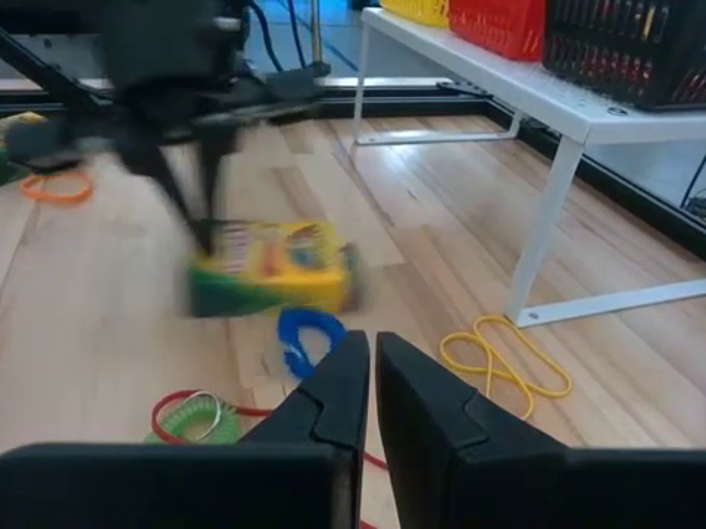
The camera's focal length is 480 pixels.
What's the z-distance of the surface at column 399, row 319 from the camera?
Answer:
30.8 cm
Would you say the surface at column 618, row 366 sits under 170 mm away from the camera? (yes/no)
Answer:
no
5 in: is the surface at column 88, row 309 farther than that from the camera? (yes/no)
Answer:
yes
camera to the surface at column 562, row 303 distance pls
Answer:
33.5 cm
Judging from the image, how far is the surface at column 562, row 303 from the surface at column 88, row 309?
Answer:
31.2 cm
